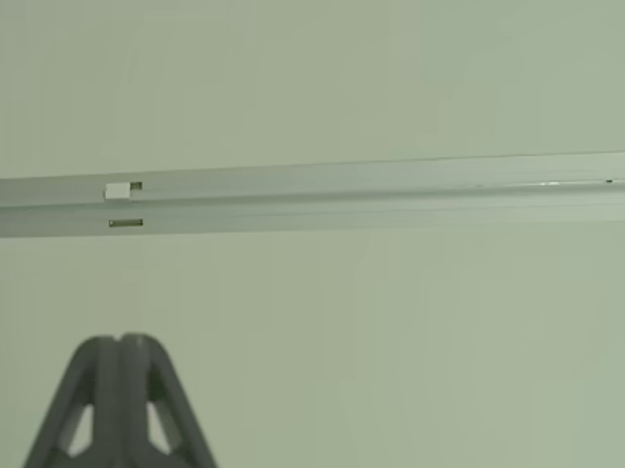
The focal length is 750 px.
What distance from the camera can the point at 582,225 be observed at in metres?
0.884

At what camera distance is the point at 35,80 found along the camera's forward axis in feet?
2.195

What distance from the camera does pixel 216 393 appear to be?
0.881 meters

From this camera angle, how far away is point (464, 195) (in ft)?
2.737

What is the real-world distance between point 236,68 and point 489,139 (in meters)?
0.261

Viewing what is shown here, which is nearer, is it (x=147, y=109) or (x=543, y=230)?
(x=147, y=109)

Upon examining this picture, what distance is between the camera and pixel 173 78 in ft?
2.315

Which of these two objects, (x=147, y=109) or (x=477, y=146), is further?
(x=477, y=146)

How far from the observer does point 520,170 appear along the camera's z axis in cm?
83.2

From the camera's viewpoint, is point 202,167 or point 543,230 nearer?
point 202,167

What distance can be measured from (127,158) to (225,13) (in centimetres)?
15.9

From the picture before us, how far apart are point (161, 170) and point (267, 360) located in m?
0.266

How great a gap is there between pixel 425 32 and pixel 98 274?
38.9cm

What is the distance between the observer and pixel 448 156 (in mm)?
810

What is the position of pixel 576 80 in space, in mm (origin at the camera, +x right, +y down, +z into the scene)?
(235, -141, 802)

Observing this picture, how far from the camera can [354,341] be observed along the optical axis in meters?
0.892

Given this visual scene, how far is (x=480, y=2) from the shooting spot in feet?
2.452

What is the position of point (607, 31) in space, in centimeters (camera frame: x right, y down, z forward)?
(25.4, -18.0, 78.6)

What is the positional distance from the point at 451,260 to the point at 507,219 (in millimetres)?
68

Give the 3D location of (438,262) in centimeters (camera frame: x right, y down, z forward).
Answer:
(12.9, 3.1, 86.9)

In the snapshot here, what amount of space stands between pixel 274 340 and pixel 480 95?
1.056 ft
